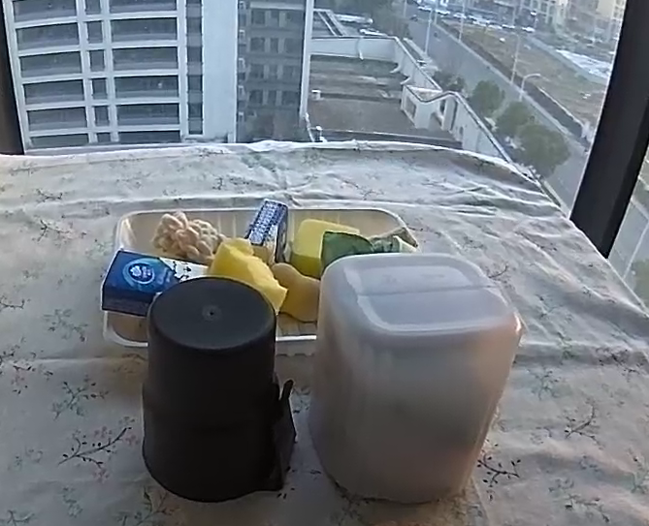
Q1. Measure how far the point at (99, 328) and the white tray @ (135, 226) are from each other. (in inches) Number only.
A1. 5.0

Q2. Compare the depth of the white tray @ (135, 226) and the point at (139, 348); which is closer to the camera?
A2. point at (139, 348)

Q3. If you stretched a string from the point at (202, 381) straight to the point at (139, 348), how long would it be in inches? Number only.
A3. 4.9

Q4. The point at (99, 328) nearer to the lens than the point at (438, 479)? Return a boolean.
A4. False

